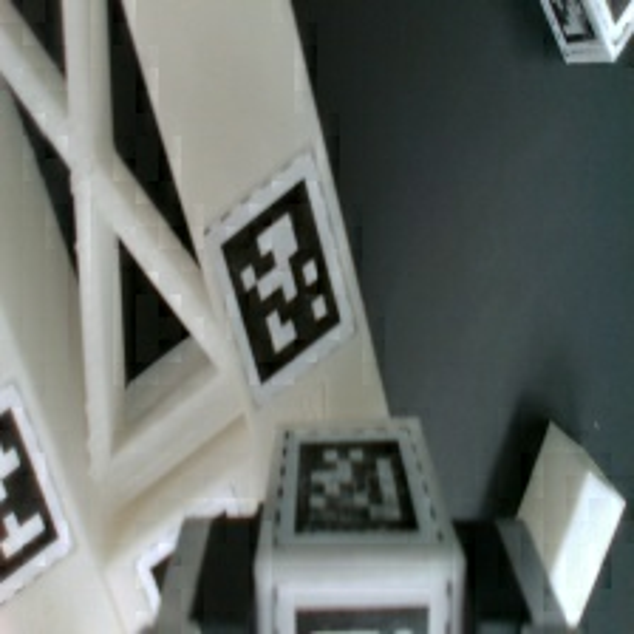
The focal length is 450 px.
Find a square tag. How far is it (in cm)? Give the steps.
Position in the image: (281, 273)
Opposite edges: (224, 293), (336, 264)
Apparent size = sqrt((336 - 224)^2 + (293 - 264)^2) = 116 px
Physical size: about 2.4 cm
Depth = focal length * physical size / apparent size = 450 * 2.4 / 116 = 9.3 cm
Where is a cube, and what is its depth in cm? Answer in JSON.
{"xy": [570, 513], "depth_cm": 19.2}
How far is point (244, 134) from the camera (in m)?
0.090
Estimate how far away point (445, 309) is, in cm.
20.5
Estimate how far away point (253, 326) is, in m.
0.097
